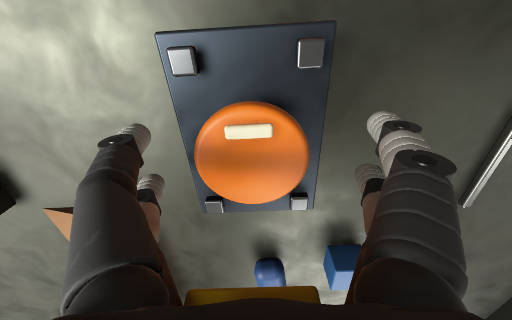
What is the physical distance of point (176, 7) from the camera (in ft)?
0.507

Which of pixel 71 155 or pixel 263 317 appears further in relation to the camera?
pixel 71 155

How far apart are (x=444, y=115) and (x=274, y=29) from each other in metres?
0.195

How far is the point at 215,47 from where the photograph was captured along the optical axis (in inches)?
4.55

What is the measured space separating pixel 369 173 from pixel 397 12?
128 mm

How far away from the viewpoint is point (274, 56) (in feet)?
0.387

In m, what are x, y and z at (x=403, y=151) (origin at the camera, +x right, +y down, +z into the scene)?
(0.056, -0.003, 0.078)

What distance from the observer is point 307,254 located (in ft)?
1.037

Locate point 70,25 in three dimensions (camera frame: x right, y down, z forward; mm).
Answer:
(-144, -105, 160)

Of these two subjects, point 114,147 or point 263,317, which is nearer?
point 263,317

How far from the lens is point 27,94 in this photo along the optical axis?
18.8 centimetres

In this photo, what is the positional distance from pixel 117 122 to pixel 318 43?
195mm

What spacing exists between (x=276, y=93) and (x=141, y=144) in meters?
0.084

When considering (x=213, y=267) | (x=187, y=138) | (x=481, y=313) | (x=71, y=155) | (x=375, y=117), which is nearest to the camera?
(x=375, y=117)

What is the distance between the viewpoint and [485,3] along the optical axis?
0.153 m

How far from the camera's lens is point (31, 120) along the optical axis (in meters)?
0.202

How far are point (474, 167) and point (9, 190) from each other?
0.543 meters

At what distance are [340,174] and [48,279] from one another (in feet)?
1.657

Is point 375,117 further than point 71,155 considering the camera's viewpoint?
No

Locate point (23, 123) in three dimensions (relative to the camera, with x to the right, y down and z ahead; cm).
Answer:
(-22.9, -3.6, 20.3)

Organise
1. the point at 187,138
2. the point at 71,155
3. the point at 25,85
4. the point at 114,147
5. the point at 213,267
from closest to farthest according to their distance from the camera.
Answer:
the point at 114,147
the point at 187,138
the point at 25,85
the point at 71,155
the point at 213,267

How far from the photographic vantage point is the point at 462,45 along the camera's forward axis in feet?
0.549

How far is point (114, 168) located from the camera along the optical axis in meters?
0.082
